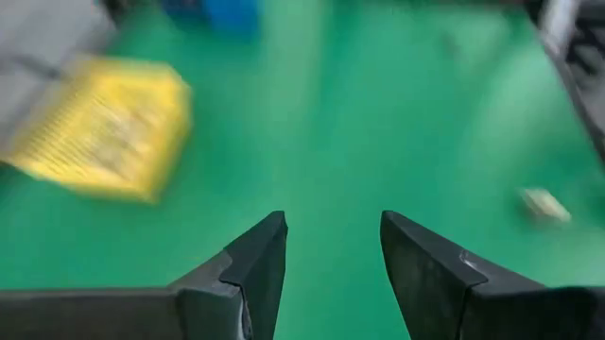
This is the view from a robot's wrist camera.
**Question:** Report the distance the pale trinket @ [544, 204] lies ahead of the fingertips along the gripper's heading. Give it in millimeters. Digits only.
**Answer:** 211

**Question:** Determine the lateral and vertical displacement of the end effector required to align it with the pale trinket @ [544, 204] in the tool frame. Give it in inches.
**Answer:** 10.1 right and 3.7 down

